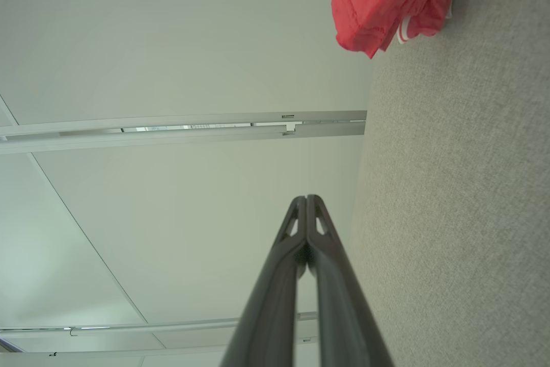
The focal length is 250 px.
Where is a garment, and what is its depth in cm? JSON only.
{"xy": [380, 21], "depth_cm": 15.6}
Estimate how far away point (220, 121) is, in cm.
65.4
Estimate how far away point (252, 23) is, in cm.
54.5
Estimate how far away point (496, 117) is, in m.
0.146
